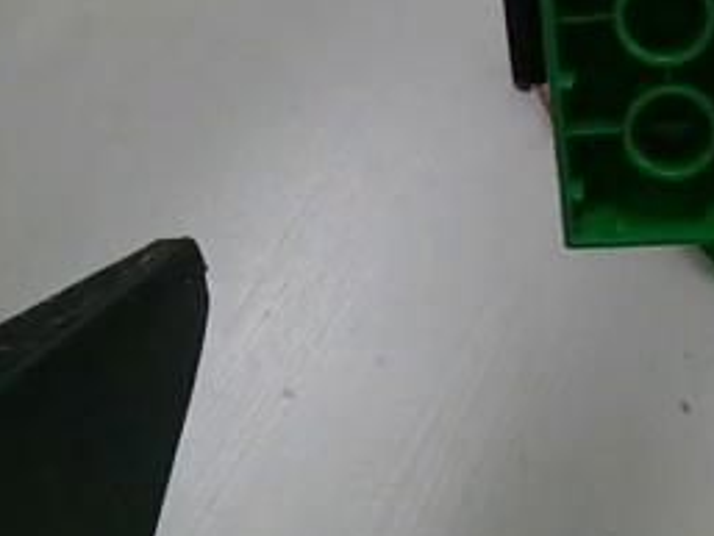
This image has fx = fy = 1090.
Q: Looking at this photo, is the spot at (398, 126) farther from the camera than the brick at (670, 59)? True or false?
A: True.
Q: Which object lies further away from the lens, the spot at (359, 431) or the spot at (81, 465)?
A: The spot at (359, 431).
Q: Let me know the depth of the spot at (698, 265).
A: Approx. 20.1 inches.
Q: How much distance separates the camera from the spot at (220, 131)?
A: Approx. 20.6 inches.
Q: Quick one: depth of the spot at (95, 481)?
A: Approx. 4.8 inches.
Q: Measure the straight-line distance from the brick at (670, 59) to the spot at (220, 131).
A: Approx. 15.9 inches.
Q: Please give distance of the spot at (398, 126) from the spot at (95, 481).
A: Approx. 16.6 inches.
